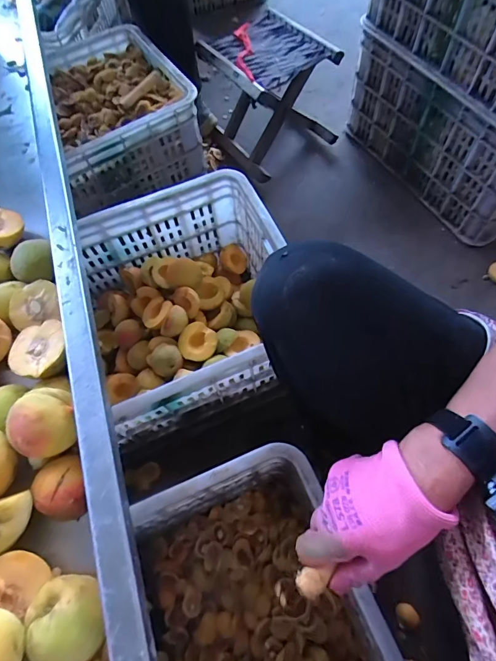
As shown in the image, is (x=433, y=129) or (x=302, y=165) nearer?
(x=433, y=129)

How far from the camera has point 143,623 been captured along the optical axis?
0.934 feet

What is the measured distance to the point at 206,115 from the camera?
3.608ft

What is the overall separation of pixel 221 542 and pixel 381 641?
1.004 ft

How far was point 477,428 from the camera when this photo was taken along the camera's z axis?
321 mm

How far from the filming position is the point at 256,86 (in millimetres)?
846

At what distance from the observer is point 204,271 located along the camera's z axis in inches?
32.33

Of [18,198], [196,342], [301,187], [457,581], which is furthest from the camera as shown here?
[301,187]

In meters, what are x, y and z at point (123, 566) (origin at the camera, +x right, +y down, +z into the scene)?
(-0.092, 0.174, 0.297)

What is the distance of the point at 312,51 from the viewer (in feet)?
2.868

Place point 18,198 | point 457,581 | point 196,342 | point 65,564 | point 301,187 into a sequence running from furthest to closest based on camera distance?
point 301,187, point 196,342, point 18,198, point 65,564, point 457,581

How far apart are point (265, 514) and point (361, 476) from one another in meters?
0.381

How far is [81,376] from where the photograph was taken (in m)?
0.364

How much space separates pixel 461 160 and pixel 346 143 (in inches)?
13.73

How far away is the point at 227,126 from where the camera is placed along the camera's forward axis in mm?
1204

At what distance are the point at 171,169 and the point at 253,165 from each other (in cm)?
22.7

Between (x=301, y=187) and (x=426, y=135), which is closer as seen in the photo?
(x=426, y=135)

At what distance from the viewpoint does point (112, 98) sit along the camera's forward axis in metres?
0.898

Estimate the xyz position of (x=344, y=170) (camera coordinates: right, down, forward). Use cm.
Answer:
(25.5, -42.5, 103.1)

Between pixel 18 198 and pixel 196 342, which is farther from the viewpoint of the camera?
pixel 196 342

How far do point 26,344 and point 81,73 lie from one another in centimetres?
82.4

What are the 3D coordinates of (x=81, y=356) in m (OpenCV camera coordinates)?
(-0.156, 0.024, 0.372)

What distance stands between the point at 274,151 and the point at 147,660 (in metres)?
1.139
